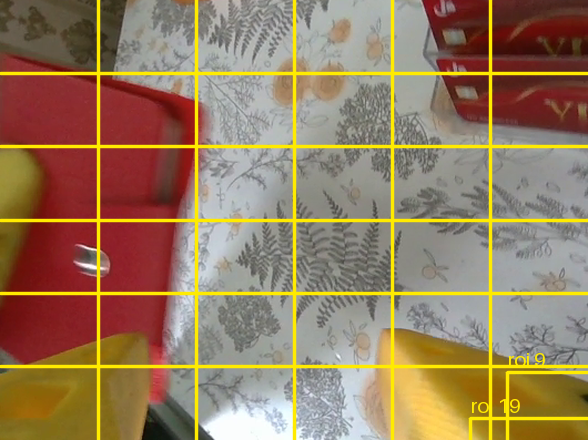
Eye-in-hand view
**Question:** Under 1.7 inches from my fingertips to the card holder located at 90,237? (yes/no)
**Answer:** No.

